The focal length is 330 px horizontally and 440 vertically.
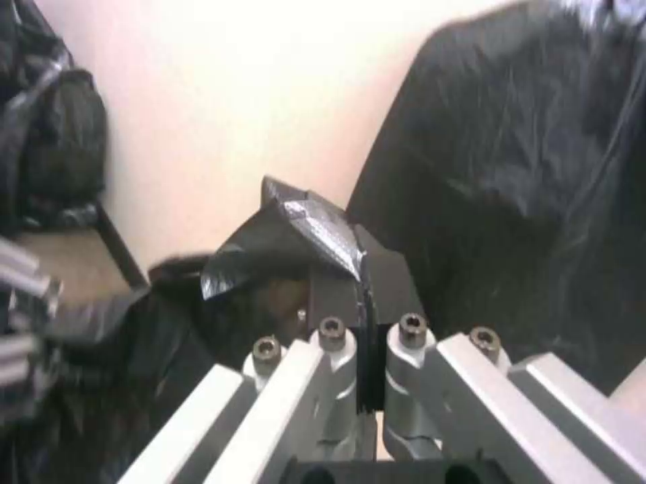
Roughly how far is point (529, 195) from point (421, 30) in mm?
173

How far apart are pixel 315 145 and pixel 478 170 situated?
223 mm

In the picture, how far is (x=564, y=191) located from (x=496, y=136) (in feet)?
0.236

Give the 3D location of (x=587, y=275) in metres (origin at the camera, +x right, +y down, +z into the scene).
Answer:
(0.252, 0.025, 0.309)

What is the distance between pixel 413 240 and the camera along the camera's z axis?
0.368m

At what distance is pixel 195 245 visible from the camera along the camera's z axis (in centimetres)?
67.6

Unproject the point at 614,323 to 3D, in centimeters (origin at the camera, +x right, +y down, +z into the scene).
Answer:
(27.5, 5.8, 30.7)

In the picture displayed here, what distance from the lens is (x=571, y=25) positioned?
0.282 m

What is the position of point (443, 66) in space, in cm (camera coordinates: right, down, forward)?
(12.2, -13.3, 33.1)

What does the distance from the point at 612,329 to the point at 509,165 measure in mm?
152

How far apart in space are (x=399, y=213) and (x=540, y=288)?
0.151m

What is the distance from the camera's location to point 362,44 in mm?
399

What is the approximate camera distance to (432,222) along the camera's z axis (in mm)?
355

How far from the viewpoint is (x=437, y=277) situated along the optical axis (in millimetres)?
368

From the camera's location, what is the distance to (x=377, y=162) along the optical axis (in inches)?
14.46

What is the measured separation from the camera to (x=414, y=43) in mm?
364

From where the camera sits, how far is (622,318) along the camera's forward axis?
0.993 feet

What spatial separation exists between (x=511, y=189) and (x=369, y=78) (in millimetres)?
190
